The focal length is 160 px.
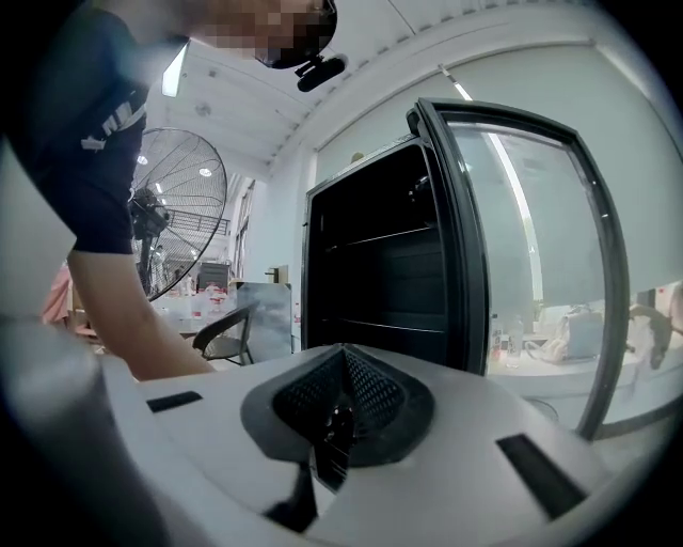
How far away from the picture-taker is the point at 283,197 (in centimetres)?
206.9

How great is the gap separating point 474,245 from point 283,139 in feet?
10.01

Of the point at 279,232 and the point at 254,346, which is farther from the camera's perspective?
the point at 279,232

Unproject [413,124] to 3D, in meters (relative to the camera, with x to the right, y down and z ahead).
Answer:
(0.135, -0.281, 0.237)

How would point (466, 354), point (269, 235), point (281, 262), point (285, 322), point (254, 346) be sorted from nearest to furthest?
point (466, 354) → point (254, 346) → point (285, 322) → point (281, 262) → point (269, 235)

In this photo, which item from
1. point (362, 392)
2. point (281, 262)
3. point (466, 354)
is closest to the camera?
point (362, 392)

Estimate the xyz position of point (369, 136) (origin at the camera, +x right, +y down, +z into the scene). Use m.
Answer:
(0.256, -1.333, 1.343)

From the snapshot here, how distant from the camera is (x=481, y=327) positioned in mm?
149

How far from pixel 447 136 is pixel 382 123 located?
1638 millimetres

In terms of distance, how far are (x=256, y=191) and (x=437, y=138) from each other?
4157 mm

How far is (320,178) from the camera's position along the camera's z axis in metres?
1.86

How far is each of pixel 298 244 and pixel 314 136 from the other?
1.55 metres

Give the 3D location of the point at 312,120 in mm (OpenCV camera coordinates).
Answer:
(-422, -1954, 1652)

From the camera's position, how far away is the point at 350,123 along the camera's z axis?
60.93 inches

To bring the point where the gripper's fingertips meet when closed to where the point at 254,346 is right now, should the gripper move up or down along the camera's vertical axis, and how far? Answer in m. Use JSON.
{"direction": "down", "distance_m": 0.653}

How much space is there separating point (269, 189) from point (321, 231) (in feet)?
9.21

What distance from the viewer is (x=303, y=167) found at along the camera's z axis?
1.87m

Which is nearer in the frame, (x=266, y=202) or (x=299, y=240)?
(x=299, y=240)

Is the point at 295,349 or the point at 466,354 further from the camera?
the point at 295,349

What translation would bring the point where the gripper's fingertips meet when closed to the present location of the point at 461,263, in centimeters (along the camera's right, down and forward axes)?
(15.0, -6.0, 6.5)

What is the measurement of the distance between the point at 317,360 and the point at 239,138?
3245mm

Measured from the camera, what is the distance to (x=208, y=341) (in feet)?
2.17

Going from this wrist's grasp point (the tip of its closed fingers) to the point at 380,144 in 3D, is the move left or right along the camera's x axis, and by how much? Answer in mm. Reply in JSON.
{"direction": "right", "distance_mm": 337}

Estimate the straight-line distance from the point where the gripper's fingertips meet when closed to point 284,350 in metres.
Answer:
1.66

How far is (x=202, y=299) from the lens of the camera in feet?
5.13

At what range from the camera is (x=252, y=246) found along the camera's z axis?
2981 millimetres

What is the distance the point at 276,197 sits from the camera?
2.25 m
